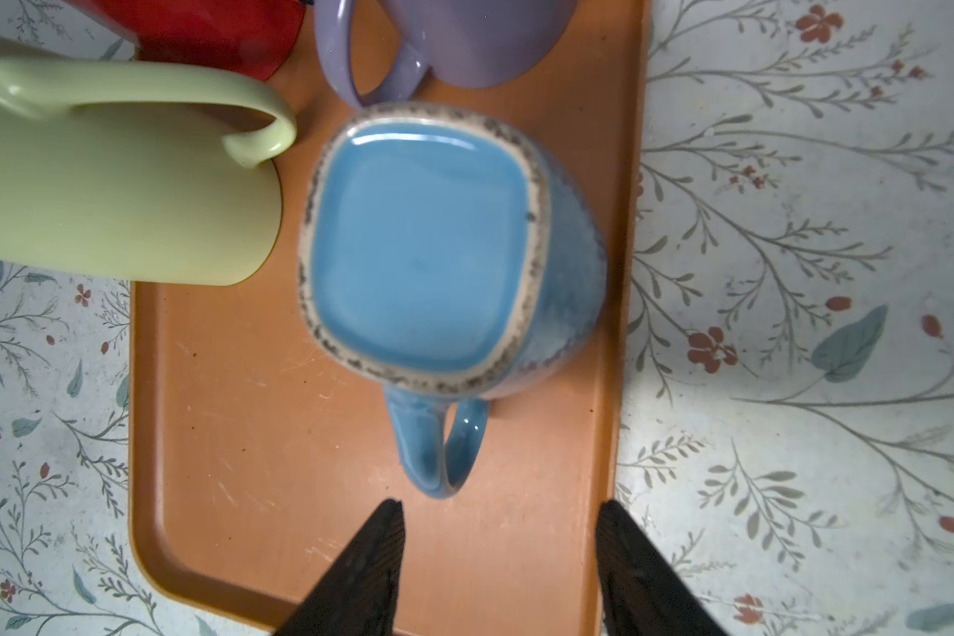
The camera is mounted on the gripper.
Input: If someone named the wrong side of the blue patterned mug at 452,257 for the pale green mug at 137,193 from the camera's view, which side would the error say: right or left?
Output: right
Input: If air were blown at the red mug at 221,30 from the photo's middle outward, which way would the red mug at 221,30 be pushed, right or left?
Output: left
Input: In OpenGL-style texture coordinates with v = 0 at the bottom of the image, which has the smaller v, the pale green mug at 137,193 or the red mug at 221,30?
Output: the pale green mug
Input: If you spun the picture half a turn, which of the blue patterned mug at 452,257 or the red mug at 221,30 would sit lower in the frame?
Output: the red mug
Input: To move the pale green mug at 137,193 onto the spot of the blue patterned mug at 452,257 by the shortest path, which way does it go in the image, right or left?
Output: right
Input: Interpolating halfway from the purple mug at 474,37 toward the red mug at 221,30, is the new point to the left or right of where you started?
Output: left
